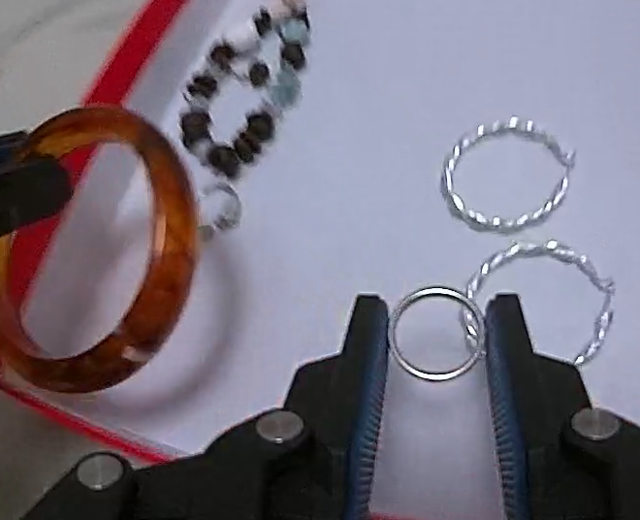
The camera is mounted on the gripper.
Q1. Need to know if pixel (545,401) is further from the camera than pixel (259,287). Reply YES or NO.
A1. NO

Q2. Need to know if pixel (144,133) is further from the camera than pixel (36,448). Reply YES or NO.
A2. NO

Q3. Quick one: depth of pixel (627,234)? No need to be exact. Say it as you would aloud.
A3. fourteen centimetres

Q4. What's the z-distance of pixel (172,285) from the camera? No need to be exact. Say it as you would aloud.
A4. thirteen centimetres

